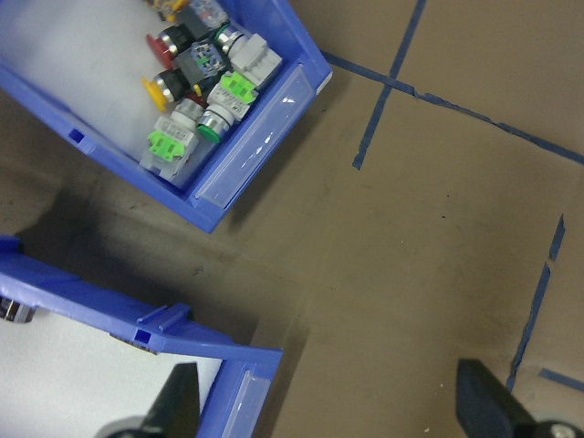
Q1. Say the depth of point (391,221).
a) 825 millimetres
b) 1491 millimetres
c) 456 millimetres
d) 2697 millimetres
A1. c

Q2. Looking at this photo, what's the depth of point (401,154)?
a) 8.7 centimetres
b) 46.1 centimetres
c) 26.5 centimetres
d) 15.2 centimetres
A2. b

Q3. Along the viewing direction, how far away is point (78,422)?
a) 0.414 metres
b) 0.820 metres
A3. a

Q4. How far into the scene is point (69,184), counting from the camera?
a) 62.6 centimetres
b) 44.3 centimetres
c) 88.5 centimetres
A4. b

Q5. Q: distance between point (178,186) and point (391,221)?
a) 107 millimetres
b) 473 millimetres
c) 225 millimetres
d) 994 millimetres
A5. c

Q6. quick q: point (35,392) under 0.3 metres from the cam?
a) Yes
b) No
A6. b

